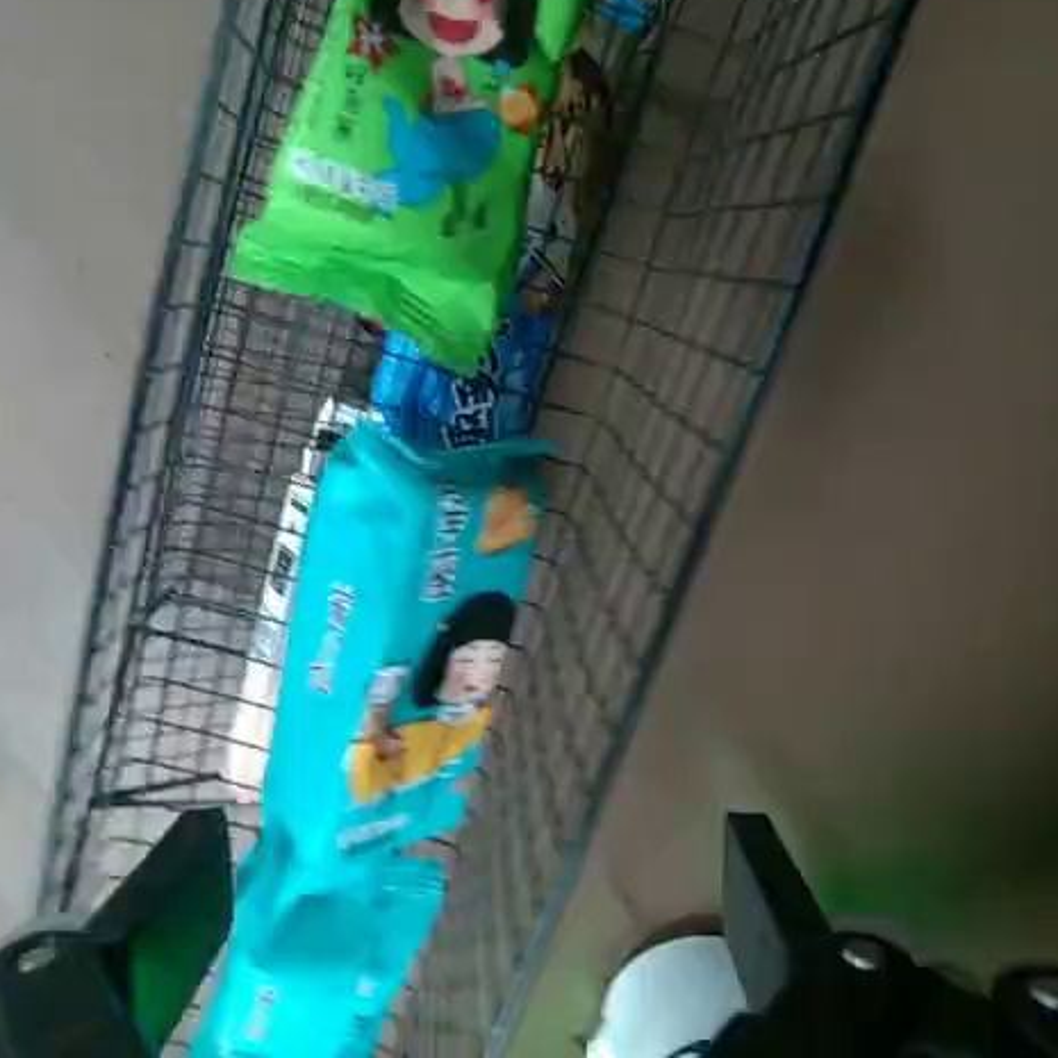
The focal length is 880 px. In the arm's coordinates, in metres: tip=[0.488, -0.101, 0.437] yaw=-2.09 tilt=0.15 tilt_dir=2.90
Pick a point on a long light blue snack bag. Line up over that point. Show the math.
Long light blue snack bag: at (397, 692)
Going straight down, the gripper lands at: (486, 685)
Gap right in the image ≈ -0.018 m
Gap up in the image ≈ 0.009 m
Image right, in the arm's axes = (cos(yaw), sin(yaw)) = (cos(-2.09), sin(-2.09)) = (-0.496, -0.868)
Image up, in the arm's axes = (-sin(yaw), cos(yaw)) = (0.868, -0.496)
Move = gap right × image right + gap up × image up = -0.018 × (-0.496, -0.868) + 0.009 × (0.868, -0.496) = (0.017, 0.011) m
Target = tip + move = (0.488, -0.101) + (0.017, 0.011) = (0.505, -0.090) m
Distance to move = √(0.017² + 0.011²) = 0.02025 m
Already lined up (within 0.02 m)? 0.02025 ≥ 0.02, so no
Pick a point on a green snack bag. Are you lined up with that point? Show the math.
Green snack bag: at (417, 146)
Going straight down, the gripper lands at: (486, 685)
Gap right in the image ≈ -0.010 m
Gap up in the image ≈ 0.118 m
Image right, in the arm's axes = (cos(yaw), sin(yaw)) = (cos(-2.09), sin(-2.09)) = (-0.496, -0.868)
Image up, in the arm's axes = (-sin(yaw), cos(yaw)) = (0.868, -0.496)
Move = gap right × image right + gap up × image up = -0.010 × (-0.496, -0.868) + 0.118 × (0.868, -0.496) = (0.107, -0.050) m
Target = tip + move = (0.488, -0.101) + (0.107, -0.050) = (0.595, -0.151) m
Distance to move = √(0.107² + (-0.050)²) = 0.118 m
Lined up (within 0.02 m)? 0.118 ≥ 0.02, so no
